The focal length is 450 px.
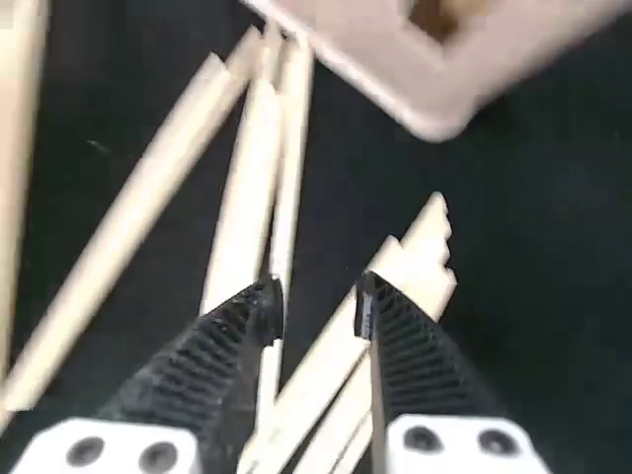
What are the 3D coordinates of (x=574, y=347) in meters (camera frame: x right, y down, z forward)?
(0.127, 0.056, 0.218)

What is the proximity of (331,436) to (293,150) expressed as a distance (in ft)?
0.433

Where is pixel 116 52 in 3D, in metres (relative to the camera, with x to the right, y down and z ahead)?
(-0.090, -0.082, 0.208)

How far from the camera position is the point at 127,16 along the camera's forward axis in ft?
0.687

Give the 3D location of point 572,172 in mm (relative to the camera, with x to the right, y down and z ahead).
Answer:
(131, -29, 225)

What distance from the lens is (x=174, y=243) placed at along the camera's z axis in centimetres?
20.3

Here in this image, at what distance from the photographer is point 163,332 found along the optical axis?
0.656ft

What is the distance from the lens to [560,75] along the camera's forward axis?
0.229 metres

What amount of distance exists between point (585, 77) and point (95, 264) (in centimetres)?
25.6

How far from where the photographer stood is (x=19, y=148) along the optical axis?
0.201 meters

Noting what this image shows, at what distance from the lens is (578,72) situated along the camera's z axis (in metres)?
0.231

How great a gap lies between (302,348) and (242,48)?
142mm

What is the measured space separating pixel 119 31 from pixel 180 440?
7.75 inches

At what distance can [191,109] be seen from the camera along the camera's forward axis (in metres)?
0.208

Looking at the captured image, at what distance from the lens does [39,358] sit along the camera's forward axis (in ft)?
0.637

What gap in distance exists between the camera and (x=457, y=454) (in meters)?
0.072

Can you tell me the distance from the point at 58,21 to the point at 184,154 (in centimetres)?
8.4

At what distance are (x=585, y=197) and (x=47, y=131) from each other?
257 mm
